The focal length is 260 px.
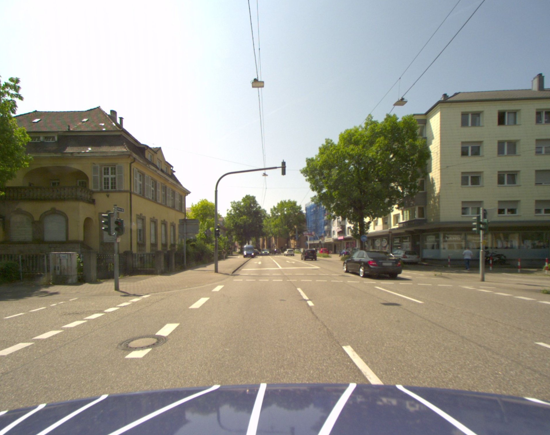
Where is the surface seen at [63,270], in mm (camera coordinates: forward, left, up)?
(11546, 9775, -2460)

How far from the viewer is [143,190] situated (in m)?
22.5

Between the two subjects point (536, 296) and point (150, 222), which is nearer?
point (536, 296)

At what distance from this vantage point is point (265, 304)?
27.5 feet

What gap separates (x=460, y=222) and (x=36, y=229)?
116ft

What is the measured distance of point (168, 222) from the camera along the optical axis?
27.3 meters

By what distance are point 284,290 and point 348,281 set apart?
4610mm

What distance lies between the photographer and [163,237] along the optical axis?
26079 millimetres

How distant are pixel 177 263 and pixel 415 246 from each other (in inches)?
1021

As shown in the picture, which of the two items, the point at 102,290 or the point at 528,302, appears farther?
the point at 102,290

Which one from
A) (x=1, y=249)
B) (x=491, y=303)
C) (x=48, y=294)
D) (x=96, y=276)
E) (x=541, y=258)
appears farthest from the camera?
(x=541, y=258)

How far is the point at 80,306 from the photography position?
7928mm

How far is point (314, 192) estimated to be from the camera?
31931 millimetres

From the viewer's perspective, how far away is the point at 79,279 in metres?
11.9

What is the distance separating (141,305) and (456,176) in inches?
1146

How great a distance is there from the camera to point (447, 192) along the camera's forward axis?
26.4 metres

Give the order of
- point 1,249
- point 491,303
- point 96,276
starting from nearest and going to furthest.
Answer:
point 491,303
point 96,276
point 1,249

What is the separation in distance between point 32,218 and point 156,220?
8784 millimetres

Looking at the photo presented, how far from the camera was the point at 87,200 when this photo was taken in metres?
21.0

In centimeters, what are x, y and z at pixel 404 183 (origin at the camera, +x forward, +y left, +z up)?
(2410, -1118, 281)

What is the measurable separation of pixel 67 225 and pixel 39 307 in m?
12.7

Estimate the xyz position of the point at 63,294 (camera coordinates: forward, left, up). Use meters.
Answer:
(9.93, 8.50, -3.10)

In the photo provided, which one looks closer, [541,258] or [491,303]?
[491,303]
